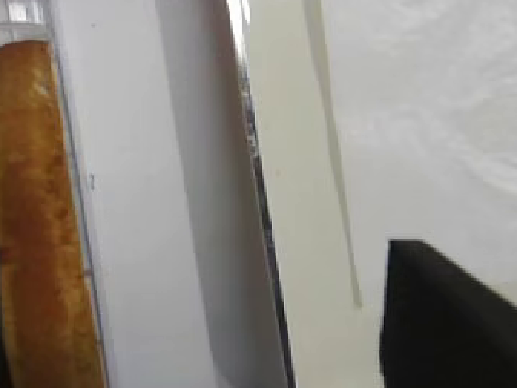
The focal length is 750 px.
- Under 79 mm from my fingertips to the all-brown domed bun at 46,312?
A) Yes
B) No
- A) Yes
